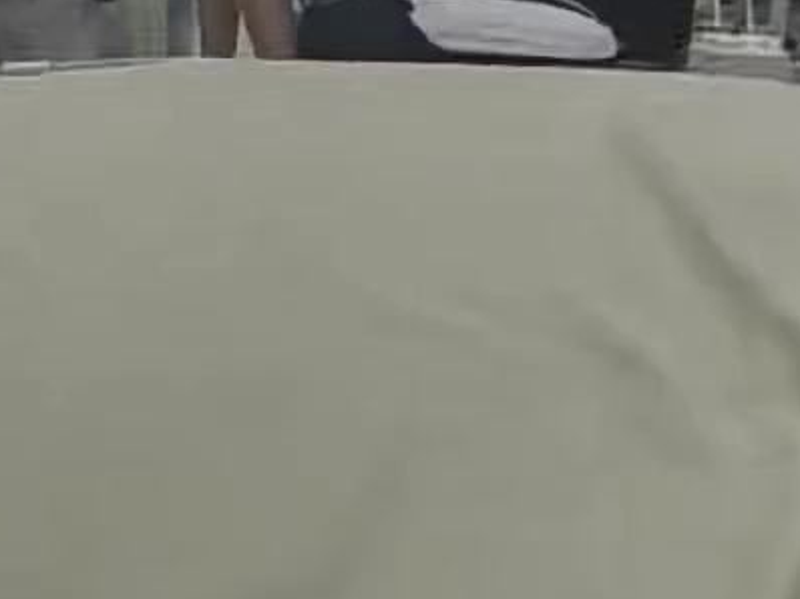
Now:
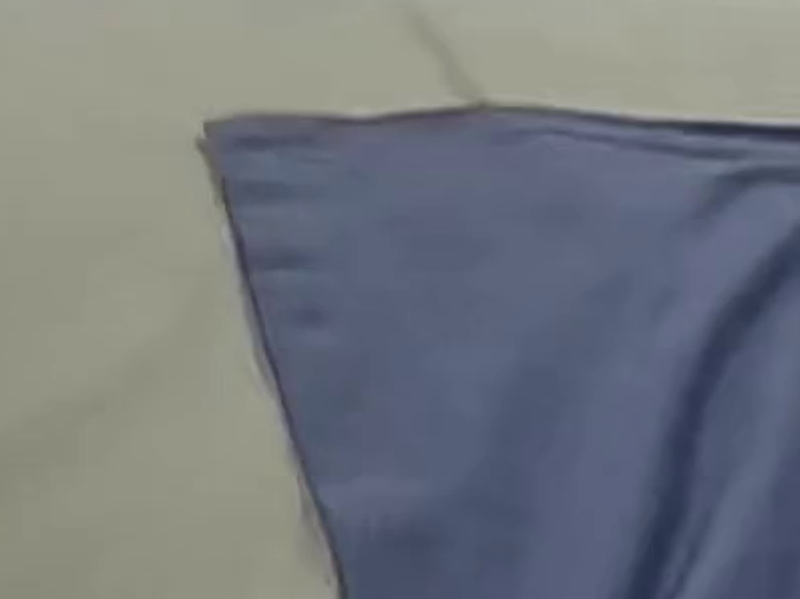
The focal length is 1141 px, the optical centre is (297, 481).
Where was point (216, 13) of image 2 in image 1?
[416, 134]
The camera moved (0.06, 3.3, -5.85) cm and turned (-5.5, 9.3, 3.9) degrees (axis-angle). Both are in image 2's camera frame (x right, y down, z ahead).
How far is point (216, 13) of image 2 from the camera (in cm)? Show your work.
In image 1: (416, 134)
Lens distortion: too large to triangulate
Estimated depth: about 78.8 cm
